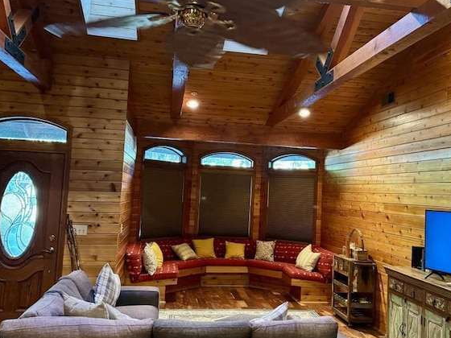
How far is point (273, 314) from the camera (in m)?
3.098
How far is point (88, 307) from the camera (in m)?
2.980
